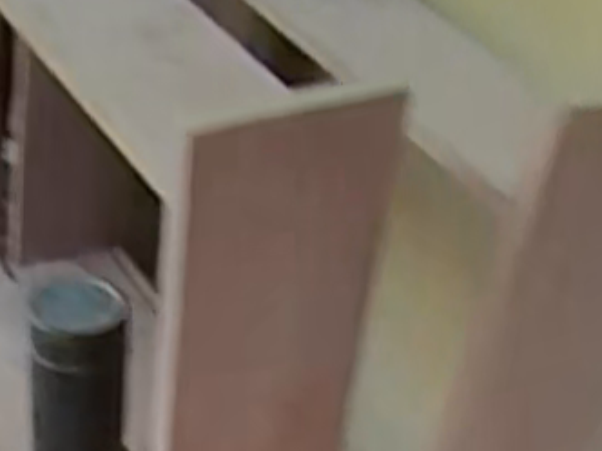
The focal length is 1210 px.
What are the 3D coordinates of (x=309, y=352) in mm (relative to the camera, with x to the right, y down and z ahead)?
(4, 63, 599)

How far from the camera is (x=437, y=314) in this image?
0.720 meters

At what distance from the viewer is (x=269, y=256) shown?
545 mm

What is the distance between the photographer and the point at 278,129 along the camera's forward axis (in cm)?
49.2

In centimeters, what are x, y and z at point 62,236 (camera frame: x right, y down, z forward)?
(-23.0, 1.1, 117.5)

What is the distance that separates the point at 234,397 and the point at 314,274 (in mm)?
105

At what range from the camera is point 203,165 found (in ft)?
1.664

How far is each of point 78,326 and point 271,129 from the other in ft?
1.178

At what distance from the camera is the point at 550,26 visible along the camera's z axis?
3.174 feet

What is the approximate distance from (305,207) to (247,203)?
0.025m

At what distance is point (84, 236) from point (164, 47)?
23.79 inches

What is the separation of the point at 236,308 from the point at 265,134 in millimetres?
118

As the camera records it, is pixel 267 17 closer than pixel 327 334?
No

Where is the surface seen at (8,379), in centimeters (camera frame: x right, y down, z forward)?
(-27.6, 14.6, 114.3)

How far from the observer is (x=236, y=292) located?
566 mm

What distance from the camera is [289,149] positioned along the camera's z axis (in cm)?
49.3

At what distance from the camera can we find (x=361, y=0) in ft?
2.511

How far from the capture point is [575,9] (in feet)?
3.158

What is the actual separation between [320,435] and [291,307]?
11.2 centimetres
